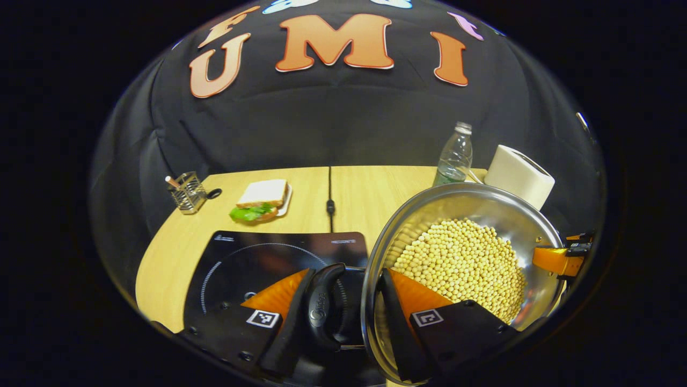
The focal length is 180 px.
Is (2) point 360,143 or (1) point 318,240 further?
(2) point 360,143

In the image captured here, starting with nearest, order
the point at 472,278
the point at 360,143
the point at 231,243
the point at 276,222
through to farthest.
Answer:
the point at 472,278
the point at 231,243
the point at 276,222
the point at 360,143

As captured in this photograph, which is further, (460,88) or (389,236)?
(460,88)

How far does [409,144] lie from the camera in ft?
1.643

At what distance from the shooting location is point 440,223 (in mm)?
198

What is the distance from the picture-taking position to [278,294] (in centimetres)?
9.1

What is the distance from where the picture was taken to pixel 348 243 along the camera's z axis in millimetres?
253

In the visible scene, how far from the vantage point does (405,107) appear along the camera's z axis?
0.411 m

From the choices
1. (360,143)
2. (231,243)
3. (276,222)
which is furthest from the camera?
(360,143)

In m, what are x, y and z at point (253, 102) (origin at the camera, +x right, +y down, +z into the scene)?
(-0.270, -0.316, 0.394)

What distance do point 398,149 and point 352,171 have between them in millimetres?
172

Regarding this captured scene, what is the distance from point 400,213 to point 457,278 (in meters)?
0.109

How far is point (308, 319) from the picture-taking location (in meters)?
0.076

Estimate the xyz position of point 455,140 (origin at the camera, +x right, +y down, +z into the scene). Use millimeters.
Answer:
(206, -113, 248)

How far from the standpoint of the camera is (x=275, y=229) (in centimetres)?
31.6

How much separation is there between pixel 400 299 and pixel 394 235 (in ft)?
0.225

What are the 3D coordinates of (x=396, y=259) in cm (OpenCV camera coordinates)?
(5.7, 7.8, 16.4)

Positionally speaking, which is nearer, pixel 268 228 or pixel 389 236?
pixel 389 236

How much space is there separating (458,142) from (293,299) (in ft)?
1.120

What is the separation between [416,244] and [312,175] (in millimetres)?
394

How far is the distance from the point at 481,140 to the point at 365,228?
598mm

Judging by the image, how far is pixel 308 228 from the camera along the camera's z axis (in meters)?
0.322

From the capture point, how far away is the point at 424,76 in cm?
33.5
